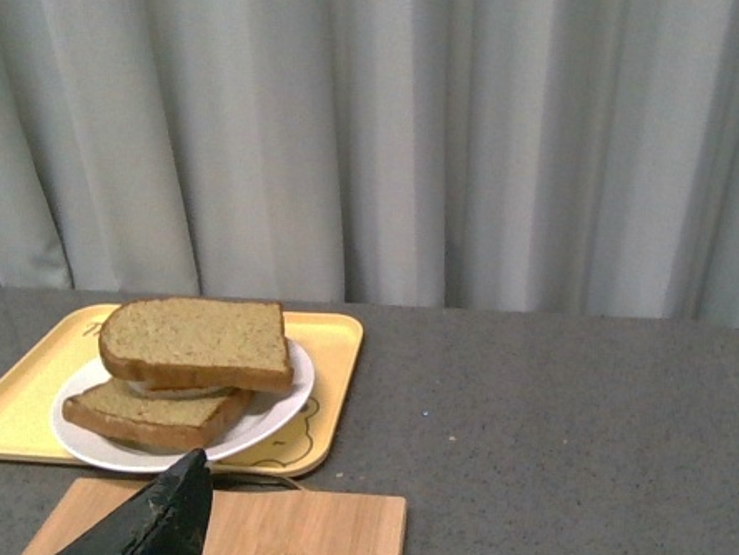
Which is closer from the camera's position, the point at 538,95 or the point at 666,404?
the point at 666,404

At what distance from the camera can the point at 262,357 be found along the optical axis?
1.651ft

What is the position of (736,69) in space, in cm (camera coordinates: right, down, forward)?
(33.6, -19.1, 59.3)

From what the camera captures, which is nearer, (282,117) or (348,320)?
(282,117)

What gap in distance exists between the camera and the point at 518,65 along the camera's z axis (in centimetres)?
61.7

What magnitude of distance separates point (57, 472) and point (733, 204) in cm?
67.0

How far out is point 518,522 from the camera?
44.1cm

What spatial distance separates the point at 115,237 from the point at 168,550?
2.264ft

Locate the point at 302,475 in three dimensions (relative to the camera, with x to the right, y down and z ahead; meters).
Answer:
(-0.050, 0.149, 0.495)

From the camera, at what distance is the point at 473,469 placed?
49.0 cm

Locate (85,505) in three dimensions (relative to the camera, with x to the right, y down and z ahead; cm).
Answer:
(-19.6, 15.8, 46.2)

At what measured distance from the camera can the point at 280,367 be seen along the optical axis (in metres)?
0.497

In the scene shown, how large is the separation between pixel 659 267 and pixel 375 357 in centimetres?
30.9

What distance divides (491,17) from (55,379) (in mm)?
519

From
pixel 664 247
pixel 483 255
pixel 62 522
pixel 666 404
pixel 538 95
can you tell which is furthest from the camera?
pixel 483 255

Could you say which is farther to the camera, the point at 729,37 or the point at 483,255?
the point at 483,255

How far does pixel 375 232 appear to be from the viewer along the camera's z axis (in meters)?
0.708

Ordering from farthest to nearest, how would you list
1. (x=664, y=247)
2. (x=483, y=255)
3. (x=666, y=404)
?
(x=483, y=255), (x=664, y=247), (x=666, y=404)

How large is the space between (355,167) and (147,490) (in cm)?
61.5

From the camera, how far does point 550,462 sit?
492mm

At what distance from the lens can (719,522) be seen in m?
0.433

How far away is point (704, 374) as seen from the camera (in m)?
0.589

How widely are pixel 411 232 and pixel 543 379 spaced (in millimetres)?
203
